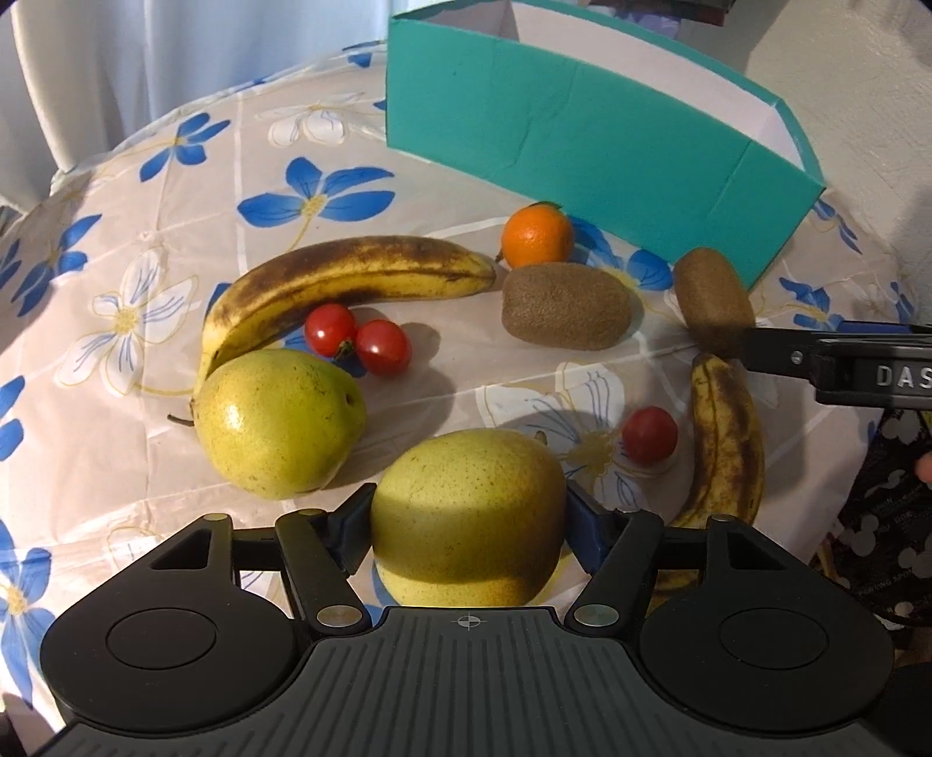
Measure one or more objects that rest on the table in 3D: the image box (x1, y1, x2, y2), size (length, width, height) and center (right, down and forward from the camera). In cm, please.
- red cherry tomato: [622, 406, 678, 466], [2.5, 2.4, 2.1], [8.6, 2.9, 19.5] cm
- red cherry tomato: [356, 319, 412, 377], [2.4, 2.3, 2.0], [-3.8, -1.2, 20.4] cm

